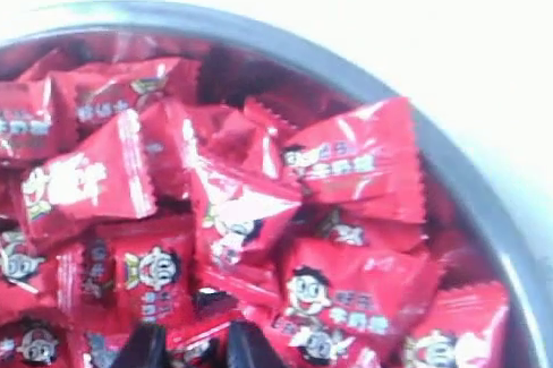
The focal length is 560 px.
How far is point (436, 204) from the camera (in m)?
0.138
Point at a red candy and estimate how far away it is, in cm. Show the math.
Position in the image: (354, 159)
Opposite edges: (295, 175), (417, 159)
Apparent size = sqrt((417 - 295)**2 + (175 - 159)**2) = 123 px
True size ~ 2.8 cm
Depth = focal length * true size / apparent size = 560 * 2.8 / 123 = 12.7 cm
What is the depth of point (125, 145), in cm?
14.6
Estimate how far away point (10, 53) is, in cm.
15.4
